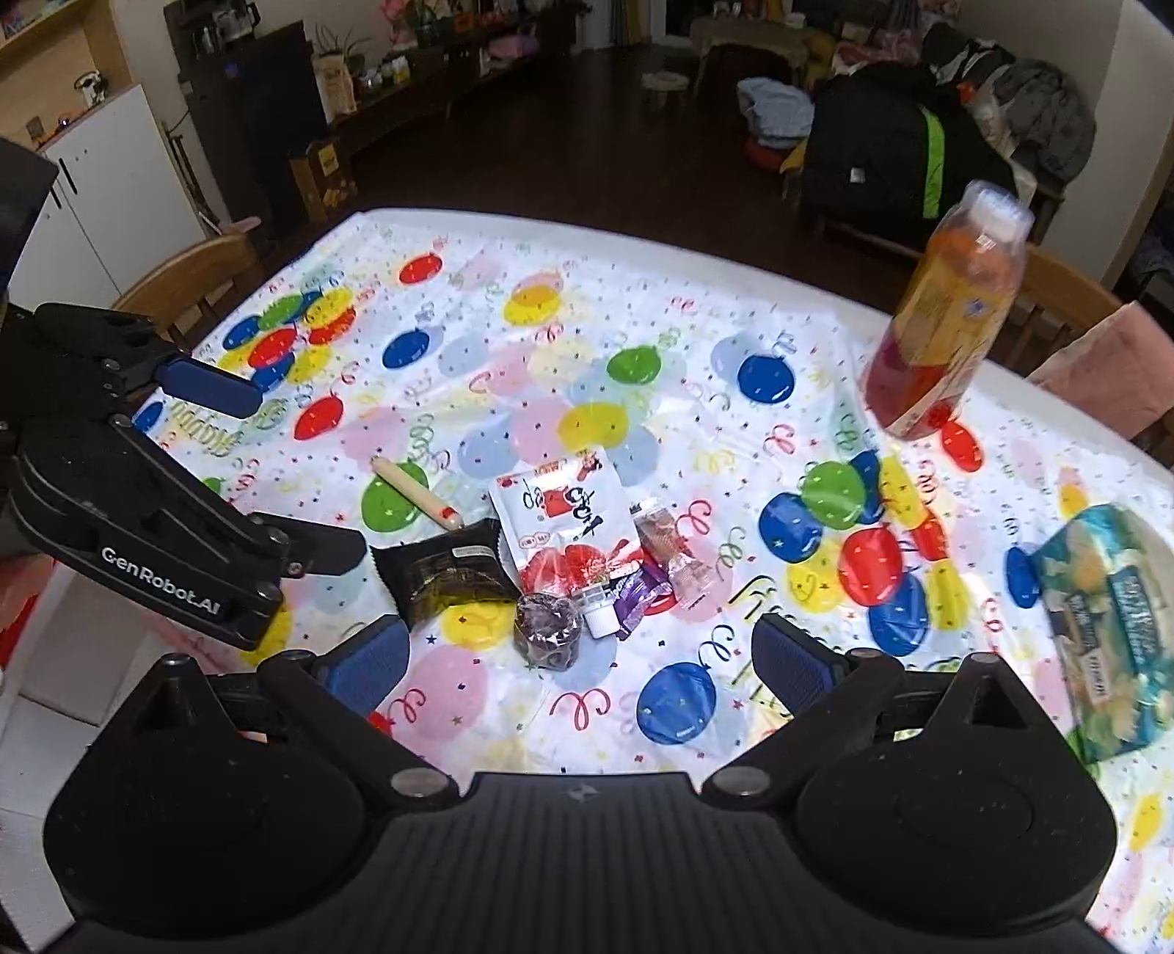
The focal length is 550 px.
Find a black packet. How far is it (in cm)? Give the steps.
Pixel: (454, 568)
Endpoints: (388, 590), (500, 560)
Apparent size = sqrt((500 - 388)^2 + (590 - 560)^2) = 116 px
Physical size: about 6.1 cm
Distance = focal length * physical size / apparent size = 550 * 6.1 / 116 = 28.9 cm
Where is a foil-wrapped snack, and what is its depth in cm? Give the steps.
Pixel: (548, 624)
Endpoints: (514, 624), (580, 638)
Apparent size = sqrt((580 - 514)^2 + (638 - 624)^2) = 67 px
Physical size: about 3.3 cm
Distance = focal length * physical size / apparent size = 550 * 3.3 / 67 = 27.1 cm
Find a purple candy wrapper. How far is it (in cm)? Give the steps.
Pixel: (642, 588)
Endpoints: (617, 616), (661, 570)
Apparent size = sqrt((661 - 617)^2 + (616 - 570)^2) = 64 px
Physical size: about 3.5 cm
Distance = focal length * physical size / apparent size = 550 * 3.5 / 64 = 30.1 cm
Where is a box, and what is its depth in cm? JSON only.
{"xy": [323, 173], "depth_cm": 181.6}
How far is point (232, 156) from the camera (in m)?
1.580
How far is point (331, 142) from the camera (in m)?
1.776
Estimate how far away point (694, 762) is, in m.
0.245
